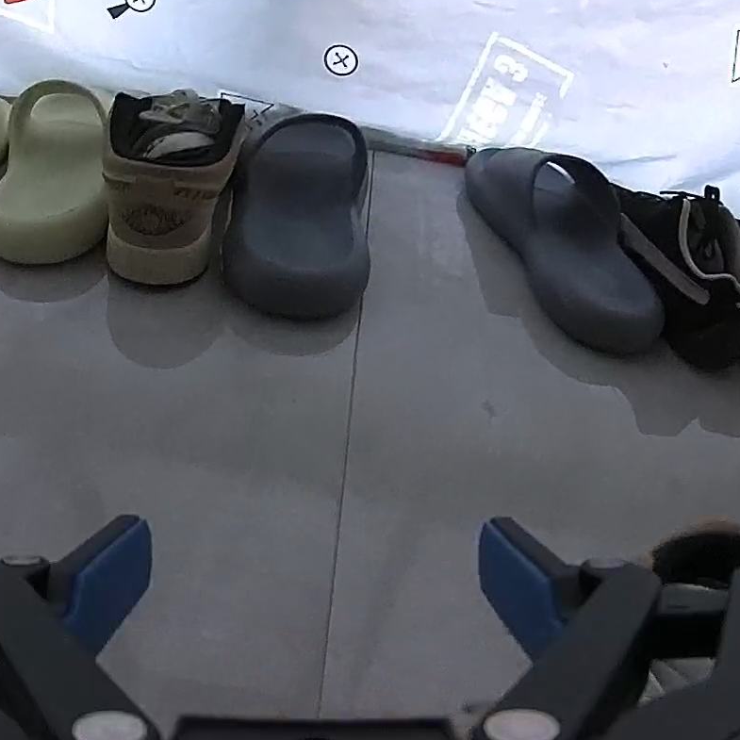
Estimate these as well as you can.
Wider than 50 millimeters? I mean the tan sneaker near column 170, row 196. yes
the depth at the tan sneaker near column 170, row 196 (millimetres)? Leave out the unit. 425
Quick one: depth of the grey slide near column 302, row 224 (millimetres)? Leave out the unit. 486
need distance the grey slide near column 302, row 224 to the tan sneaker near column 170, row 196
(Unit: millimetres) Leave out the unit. 102
